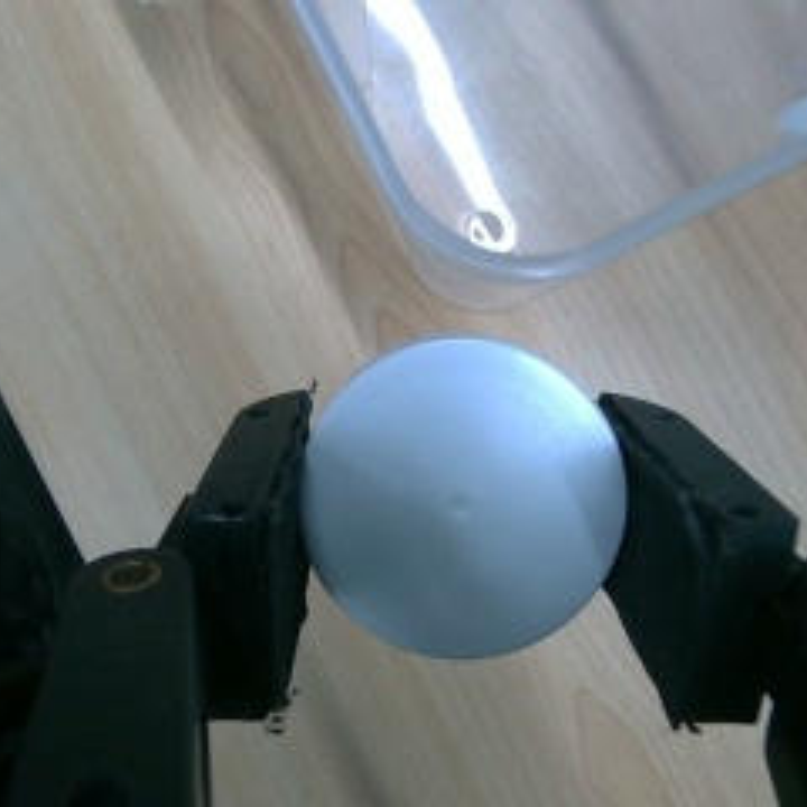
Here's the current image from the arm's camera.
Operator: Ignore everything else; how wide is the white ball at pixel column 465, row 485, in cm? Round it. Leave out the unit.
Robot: 4
